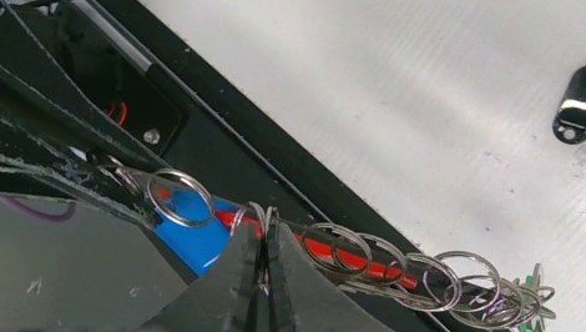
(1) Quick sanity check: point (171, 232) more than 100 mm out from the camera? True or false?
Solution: true
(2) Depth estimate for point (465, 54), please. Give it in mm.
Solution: 360 mm
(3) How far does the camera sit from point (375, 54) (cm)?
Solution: 38.8 cm
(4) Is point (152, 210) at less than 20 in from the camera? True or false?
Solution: true
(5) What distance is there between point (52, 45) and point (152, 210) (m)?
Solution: 0.393 m
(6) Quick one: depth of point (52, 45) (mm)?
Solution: 498 mm
